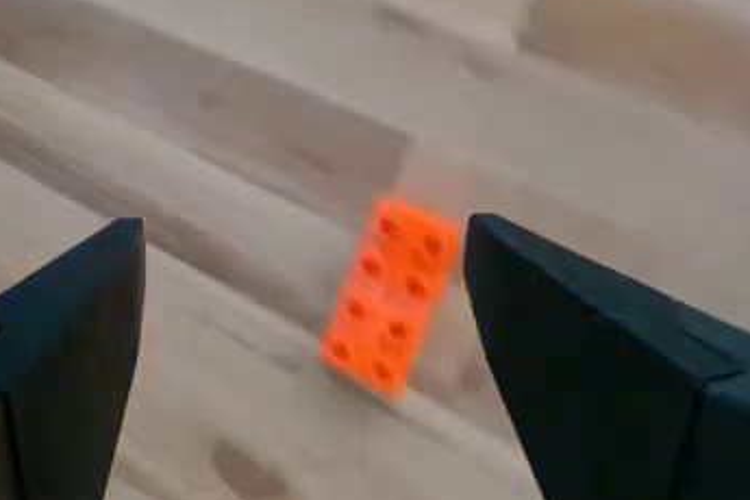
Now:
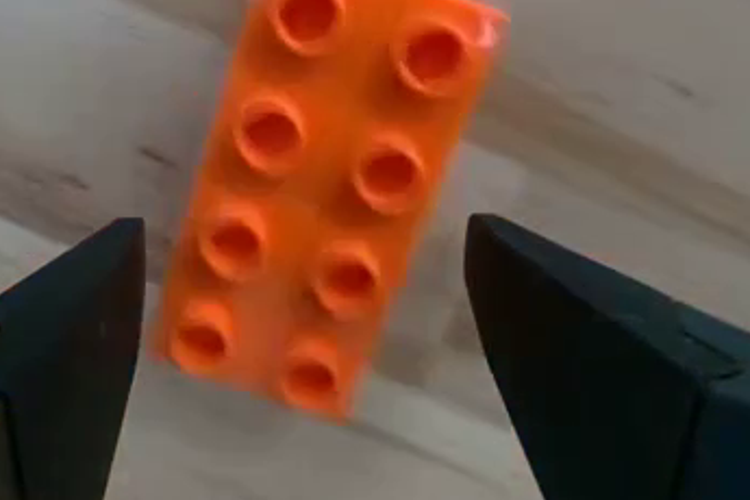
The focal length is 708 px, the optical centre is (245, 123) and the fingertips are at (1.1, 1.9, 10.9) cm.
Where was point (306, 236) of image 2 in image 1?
[383, 309]
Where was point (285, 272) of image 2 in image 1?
[374, 323]
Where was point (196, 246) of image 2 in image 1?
[341, 309]
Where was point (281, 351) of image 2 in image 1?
[371, 358]
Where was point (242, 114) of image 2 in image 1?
[361, 259]
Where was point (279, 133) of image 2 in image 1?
[375, 269]
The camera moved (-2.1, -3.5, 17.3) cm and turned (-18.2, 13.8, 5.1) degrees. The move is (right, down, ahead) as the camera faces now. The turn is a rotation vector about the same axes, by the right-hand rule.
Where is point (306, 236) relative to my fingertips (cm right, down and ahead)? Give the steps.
In image 1: (383, 309)
Lens distortion: small
With the camera's turn undone = (383, 309) rotated by (18.2, -13.8, -5.1) degrees = (213, 73)
Parallax in y = 73 − 236 = -163 px
Pixels from centre = 73 − 123 = -50 px
Depth = (focal length × move down − pixels from centre × move ahead) / parallax = (708 × (-3.5) − (-50) × 17.3) / (-163) = (-2478 − (-865)) / (-163) = -1613 / (-163) = 9.9 cm
Right of the camera = (x − centre x) × depth / focal length = (306 − 245) × 9.9 / 708 = 0.9 cm
Down from the camera = (y − centre y) × depth / focal length = (236 − 123) × 9.9 / 708 = 1.6 cm
Offset = (right, down, depth) − fingertips = (0.9, 1.6, 9.9) − (1.1, 1.9, 10.9) = (-0.2, -0.3, -1.0) cm
Between the fingers? yes
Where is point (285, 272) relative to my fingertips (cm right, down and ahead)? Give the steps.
In image 1: (374, 323)
Lens distortion: small
With the camera's turn undone = (374, 323) rotated by (18.2, -13.8, -5.1) degrees = (206, 87)
Parallax in y = 87 − 272 = -185 px
Pixels from centre = 87 − 123 = -36 px
Depth = (focal length × move down − pixels from centre × move ahead) / parallax = (708 × (-3.5) − (-36) × 17.3) / (-185) = (-2478 − (-622.8)) / (-185) = -1855.2 / (-185) = 10.0 cm
Right of the camera = (x − centre x) × depth / focal length = (285 − 245) × 10.0 / 708 = 0.6 cm
Down from the camera = (y − centre y) × depth / focal length = (272 − 123) × 10.0 / 708 = 2.1 cm
Offset = (right, down, depth) − fingertips = (0.6, 2.1, 10.0) − (1.1, 1.9, 10.9) = (-0.5, 0.2, -0.9) cm
Between the fingers? yes
